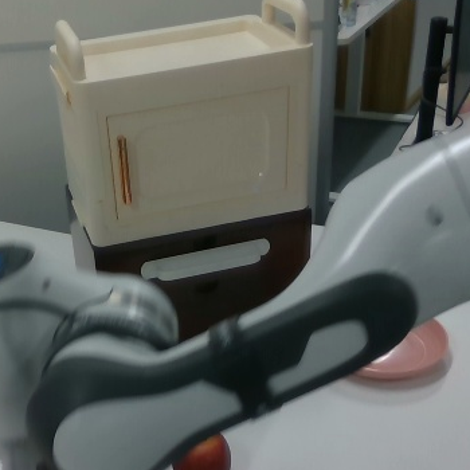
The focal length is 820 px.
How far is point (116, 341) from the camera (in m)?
0.543
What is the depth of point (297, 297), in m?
0.504
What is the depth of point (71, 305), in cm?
59.4
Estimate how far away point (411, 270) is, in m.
0.504
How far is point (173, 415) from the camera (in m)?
0.511
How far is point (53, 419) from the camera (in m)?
0.517
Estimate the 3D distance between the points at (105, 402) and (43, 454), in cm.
6.8
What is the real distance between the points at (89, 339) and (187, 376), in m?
0.080
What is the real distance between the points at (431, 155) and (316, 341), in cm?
14.5
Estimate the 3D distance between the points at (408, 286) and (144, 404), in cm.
17.8
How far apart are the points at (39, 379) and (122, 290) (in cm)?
9.1
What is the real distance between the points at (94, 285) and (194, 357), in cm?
12.3
